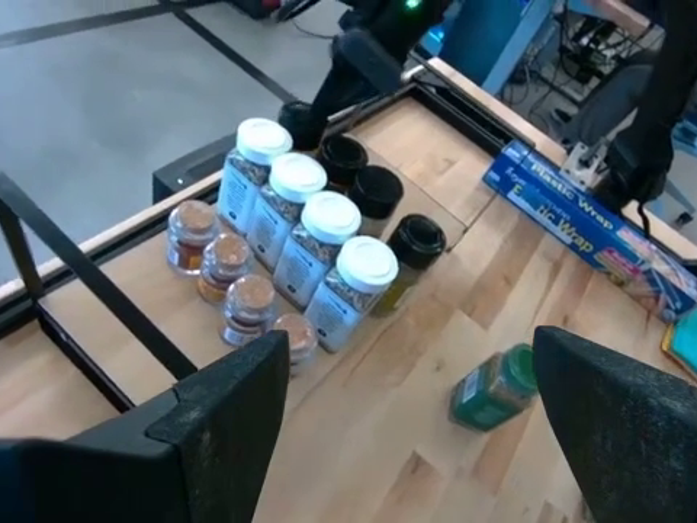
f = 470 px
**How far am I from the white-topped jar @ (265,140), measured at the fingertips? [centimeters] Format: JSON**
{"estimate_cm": 31.4}

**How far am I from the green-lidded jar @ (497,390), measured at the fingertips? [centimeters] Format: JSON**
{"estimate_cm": 33.2}

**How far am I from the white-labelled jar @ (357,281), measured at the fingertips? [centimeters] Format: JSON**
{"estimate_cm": 23.3}

